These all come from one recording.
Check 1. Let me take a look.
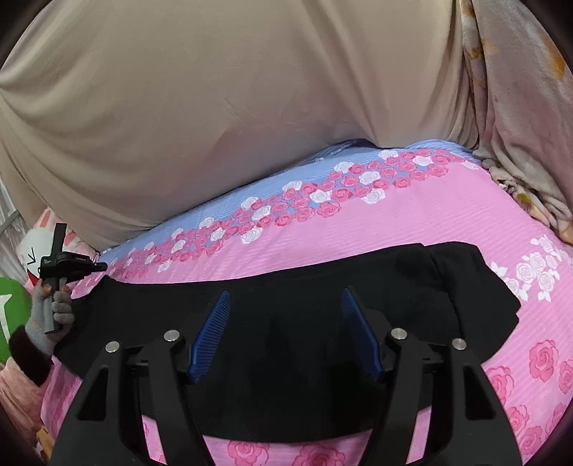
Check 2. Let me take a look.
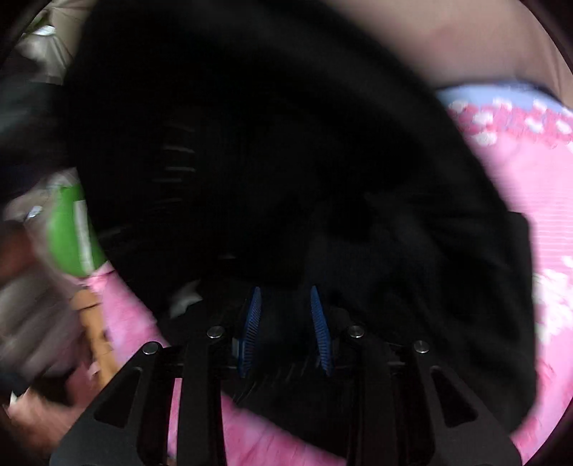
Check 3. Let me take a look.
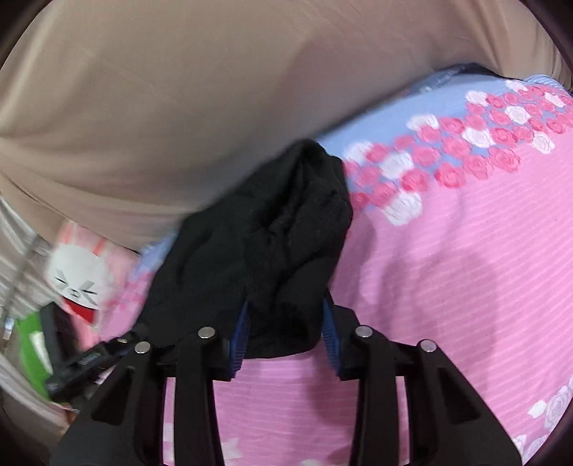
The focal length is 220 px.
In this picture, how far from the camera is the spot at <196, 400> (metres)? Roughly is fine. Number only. 0.04
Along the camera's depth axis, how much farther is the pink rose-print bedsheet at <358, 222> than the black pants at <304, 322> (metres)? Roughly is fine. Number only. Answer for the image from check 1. 0.10
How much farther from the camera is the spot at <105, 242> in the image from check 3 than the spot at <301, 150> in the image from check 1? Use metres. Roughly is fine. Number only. 0.16
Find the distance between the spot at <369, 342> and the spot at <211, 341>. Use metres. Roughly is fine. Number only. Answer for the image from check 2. 0.06
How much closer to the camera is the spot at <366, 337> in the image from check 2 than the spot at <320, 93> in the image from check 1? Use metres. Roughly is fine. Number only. 0.26
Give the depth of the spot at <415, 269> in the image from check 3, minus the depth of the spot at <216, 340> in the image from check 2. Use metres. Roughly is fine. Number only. 0.06
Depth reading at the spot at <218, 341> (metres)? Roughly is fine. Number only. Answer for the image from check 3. 0.07
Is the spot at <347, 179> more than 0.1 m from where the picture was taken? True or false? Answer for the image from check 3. True.
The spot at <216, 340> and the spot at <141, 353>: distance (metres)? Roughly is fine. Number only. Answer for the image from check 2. 0.03
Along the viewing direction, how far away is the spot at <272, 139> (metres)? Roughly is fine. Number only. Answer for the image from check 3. 0.30
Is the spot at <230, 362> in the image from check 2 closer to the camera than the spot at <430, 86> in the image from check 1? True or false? True.
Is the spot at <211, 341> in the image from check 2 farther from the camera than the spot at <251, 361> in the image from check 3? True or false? False.
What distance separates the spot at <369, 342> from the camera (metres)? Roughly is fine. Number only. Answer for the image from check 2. 0.07
